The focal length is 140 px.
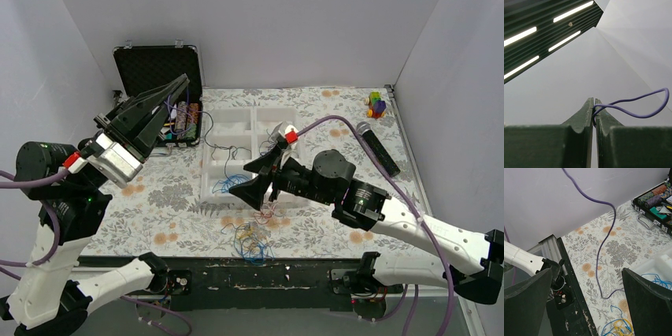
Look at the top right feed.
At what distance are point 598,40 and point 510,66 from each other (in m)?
2.852

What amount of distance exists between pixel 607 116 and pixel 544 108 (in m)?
0.727

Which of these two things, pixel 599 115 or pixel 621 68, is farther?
pixel 621 68

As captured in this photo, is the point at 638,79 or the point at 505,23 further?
the point at 505,23

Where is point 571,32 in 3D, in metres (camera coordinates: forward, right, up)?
(4.007, -0.476, 1.493)

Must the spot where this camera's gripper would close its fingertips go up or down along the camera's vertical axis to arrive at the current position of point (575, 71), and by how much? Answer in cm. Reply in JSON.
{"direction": "up", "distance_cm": 10.0}

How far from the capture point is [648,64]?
909 millimetres

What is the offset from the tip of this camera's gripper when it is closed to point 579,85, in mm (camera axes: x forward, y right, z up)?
(722, -60, 12)

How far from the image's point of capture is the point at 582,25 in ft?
13.659

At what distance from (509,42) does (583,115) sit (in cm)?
289.6

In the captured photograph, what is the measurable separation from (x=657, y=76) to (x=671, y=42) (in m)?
0.261

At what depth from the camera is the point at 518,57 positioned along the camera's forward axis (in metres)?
3.185

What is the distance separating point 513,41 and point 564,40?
1.654 m

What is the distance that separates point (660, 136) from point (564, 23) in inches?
149.73

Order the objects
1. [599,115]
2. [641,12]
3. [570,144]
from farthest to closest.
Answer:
[641,12]
[599,115]
[570,144]

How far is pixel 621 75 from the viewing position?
3.235 ft

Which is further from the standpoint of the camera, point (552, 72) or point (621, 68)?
point (621, 68)

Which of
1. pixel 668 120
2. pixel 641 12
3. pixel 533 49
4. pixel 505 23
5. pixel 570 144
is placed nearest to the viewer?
pixel 570 144

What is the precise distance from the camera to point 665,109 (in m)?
0.999

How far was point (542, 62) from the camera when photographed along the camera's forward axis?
33.59 inches

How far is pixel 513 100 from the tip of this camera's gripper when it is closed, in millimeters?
711

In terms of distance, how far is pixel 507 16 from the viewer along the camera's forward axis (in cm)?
212.6

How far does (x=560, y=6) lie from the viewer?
2931 mm

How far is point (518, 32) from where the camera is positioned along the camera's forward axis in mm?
2549

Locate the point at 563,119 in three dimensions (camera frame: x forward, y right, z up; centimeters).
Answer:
(77.4, -13.7, -19.7)

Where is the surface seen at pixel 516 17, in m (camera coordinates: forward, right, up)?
(2.278, -1.157, 1.080)

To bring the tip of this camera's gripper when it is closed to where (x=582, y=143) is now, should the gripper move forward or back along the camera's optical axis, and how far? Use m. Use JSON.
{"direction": "back", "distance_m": 0.100}
